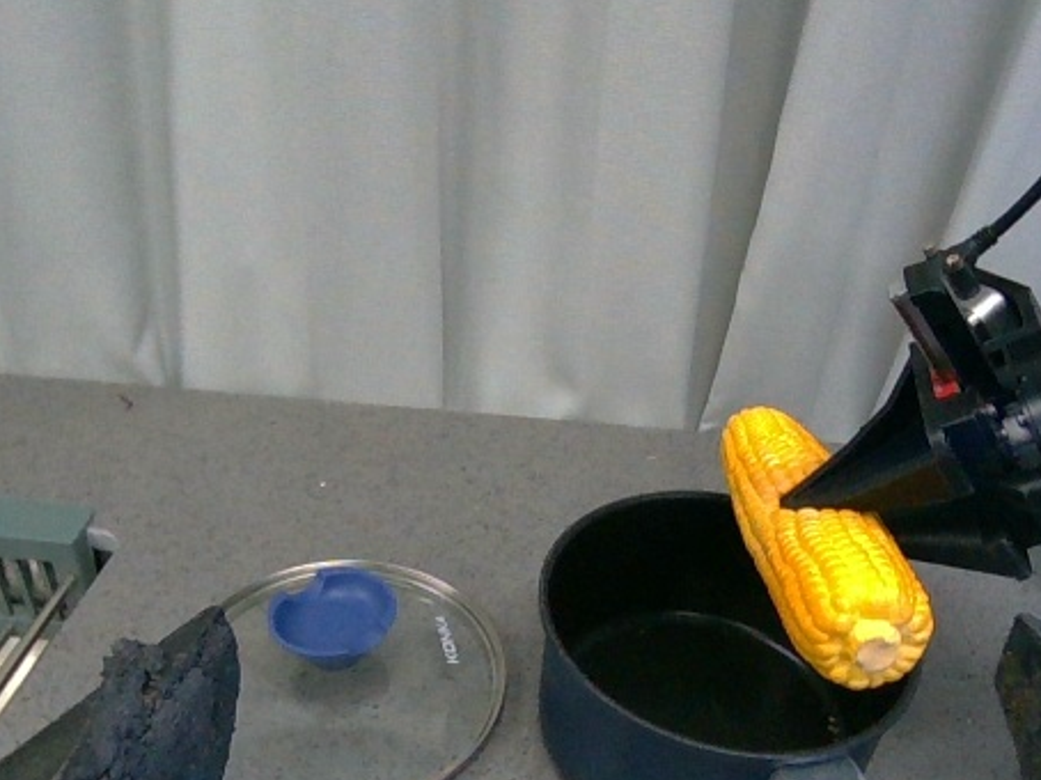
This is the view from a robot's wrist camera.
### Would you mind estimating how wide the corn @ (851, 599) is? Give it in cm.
Approx. 5 cm

